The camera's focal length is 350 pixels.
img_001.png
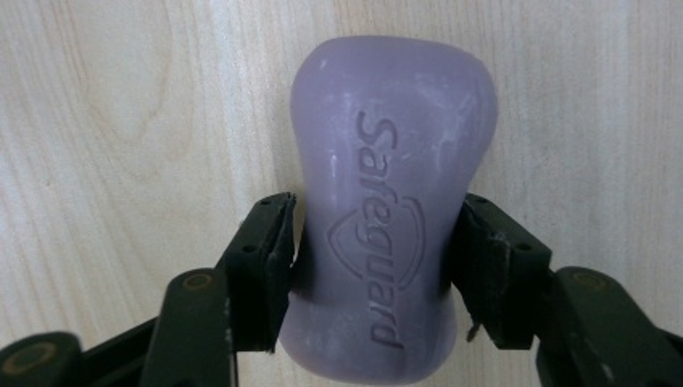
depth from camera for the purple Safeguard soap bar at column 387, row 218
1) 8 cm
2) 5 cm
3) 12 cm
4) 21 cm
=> 1
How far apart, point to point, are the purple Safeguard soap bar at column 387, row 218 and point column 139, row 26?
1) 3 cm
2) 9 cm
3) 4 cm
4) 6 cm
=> 2
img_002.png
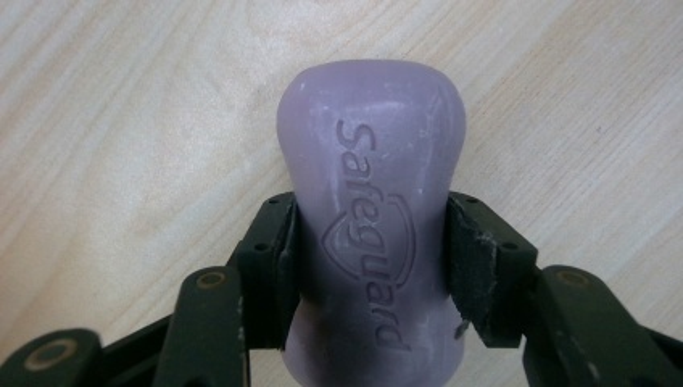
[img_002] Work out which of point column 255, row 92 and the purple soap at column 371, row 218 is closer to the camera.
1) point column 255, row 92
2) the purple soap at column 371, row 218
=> 2
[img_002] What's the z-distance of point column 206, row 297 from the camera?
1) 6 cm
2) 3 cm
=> 1
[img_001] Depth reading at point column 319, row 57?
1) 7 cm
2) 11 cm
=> 1
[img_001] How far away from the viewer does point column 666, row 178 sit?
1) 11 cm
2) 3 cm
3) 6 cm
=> 1
